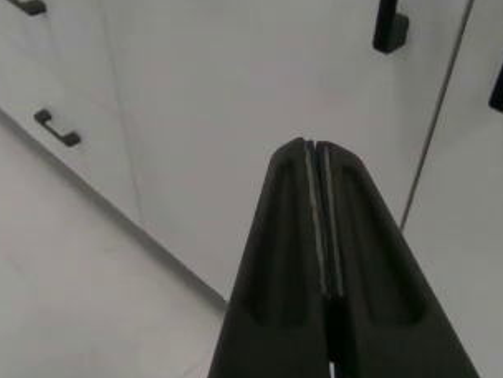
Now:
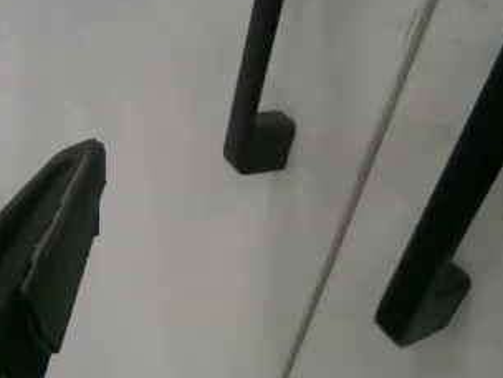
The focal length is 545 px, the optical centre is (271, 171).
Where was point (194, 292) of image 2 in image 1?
[341, 138]
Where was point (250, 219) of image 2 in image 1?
[382, 81]
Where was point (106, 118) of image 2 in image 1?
[232, 45]
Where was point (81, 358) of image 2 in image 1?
[231, 221]
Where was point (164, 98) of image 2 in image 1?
[292, 21]
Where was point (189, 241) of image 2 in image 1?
[332, 107]
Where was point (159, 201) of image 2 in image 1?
[299, 89]
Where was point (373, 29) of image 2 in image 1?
out of view
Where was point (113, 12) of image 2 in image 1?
out of view
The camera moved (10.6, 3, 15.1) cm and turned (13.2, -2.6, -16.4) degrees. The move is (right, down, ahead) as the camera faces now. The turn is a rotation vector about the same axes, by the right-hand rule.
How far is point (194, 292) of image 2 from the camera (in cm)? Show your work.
Same point in image 1: (341, 138)
Lens distortion: small
Without the rotation = (341, 138) rotated by (-13.2, 2.6, 16.4) degrees = (356, 288)
Shift in x = 356 - 194 = 162 px
Pixels from centre = 356 - 271 = 85 px
Depth = (focal length * move right - pixels from centre * move ahead) / shift = (545 * 10.6 - 85 * 15.1) / 162 = (5777 - 1283.5) / 162 = 4493.5 / 162 = 27.7 cm
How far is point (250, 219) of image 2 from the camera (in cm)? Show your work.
Same point in image 1: (382, 81)
Lens distortion: small
Without the rotation = (382, 81) rotated by (-13.2, 2.6, 16.4) degrees = (410, 244)
Shift in x = 410 - 250 = 160 px
Pixels from centre = 410 - 271 = 139 px
Depth = (focal length * move right - pixels from centre * move ahead) / shift = (545 * 10.6 - 139 * 15.1) / 160 = (5777 - 2098.9) / 160 = 3678.1 / 160 = 23.0 cm
